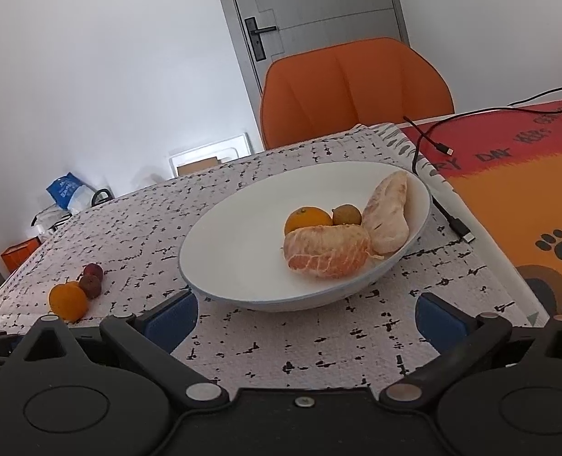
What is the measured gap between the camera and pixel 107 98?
1694mm

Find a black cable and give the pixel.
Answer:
(444, 148)

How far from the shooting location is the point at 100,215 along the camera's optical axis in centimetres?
58.5

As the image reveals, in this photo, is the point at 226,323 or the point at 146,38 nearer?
the point at 226,323

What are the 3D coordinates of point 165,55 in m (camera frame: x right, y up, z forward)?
(-0.638, 0.913, 1.586)

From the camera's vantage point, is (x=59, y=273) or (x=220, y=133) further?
(x=220, y=133)

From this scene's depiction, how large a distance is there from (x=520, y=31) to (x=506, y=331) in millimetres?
991

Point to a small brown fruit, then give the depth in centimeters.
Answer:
(346,215), 27.3 centimeters

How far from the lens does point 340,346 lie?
7.68 inches

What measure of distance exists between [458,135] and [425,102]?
351mm

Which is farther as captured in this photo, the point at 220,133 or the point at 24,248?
the point at 24,248

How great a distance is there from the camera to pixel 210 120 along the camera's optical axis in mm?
1766

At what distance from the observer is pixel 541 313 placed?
148 millimetres

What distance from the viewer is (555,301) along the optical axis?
16.3cm

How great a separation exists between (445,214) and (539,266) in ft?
0.30

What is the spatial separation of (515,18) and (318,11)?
108.6cm

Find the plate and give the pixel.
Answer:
[231,249]

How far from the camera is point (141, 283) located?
12.75 inches

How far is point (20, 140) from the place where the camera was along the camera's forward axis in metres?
1.78

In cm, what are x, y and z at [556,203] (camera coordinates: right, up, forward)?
(25.7, 2.0, 24.2)
